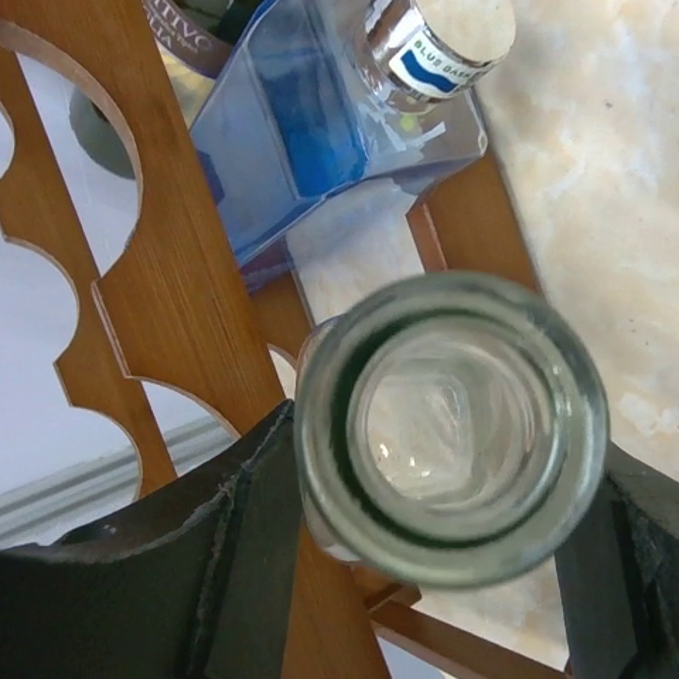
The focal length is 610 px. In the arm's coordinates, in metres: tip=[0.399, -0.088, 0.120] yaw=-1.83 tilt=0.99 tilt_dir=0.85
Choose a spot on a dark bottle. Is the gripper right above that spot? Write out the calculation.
Dark bottle: pixel (201, 38)
Spot straight below the gripper: (675, 313)
Error right in the picture: about -0.192 m
Error up in the picture: about 0.079 m
Picture right, in the arm's axes = (cos(yaw), sin(yaw)) = (cos(-1.83), sin(-1.83)) = (-0.256, -0.967)
Picture up, in the arm's axes = (-sin(yaw), cos(yaw)) = (0.967, -0.256)
Move = error right * picture right + error up * picture up = -0.192 * (-0.256, -0.967) + 0.079 * (0.967, -0.256) = (0.126, 0.165) m
Goal = tip + move = (0.399, -0.088) + (0.126, 0.165) = (0.525, 0.077) m
Length of the move = sqrt(0.126^2 + 0.165^2) = 0.208 m
Lined up (within 0.02 m)? 0.208 >= 0.02, so no
